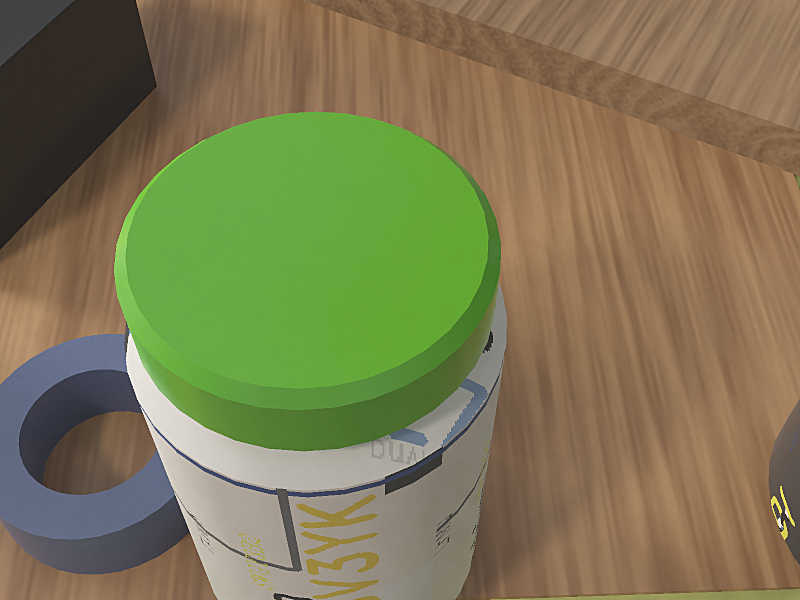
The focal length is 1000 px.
Checking the jar at x=318, y=355 against pixel x=677, y=378, the farther from the camera turns out to be pixel x=677, y=378.
The Euclidean distance from pixel x=12, y=499 to the jar at x=318, y=355 measures 0.114 m.
Between pixel x=269, y=405 and pixel x=12, y=499, the greater distance from the camera belongs to pixel x=12, y=499.
The z-distance from the camera to pixel x=172, y=156 is 0.301 m.
Weighing pixel x=378, y=165 against pixel x=781, y=435 for camera distance, the nearer is pixel x=378, y=165.
